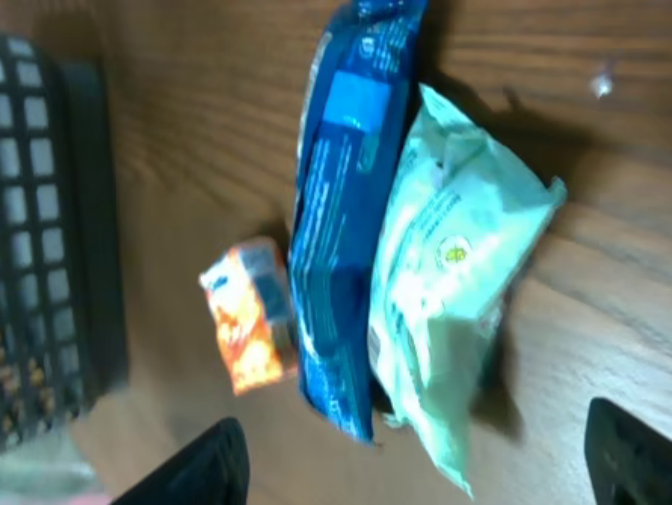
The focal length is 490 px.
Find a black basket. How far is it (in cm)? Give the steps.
Location: (18, 259)
Edge pixels: (23, 40), (23, 439)
Apparent span = 439 - 40 = 399 px
Real span: about 33.3 cm
Distance = focal length * real span / apparent span = 490 * 33.3 / 399 = 40.9 cm
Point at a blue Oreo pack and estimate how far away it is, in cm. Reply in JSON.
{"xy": [361, 73], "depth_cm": 16.2}
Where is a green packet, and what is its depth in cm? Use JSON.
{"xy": [471, 206], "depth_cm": 14.0}
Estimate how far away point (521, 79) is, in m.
0.159
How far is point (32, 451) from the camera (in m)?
0.851
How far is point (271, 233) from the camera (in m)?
0.273
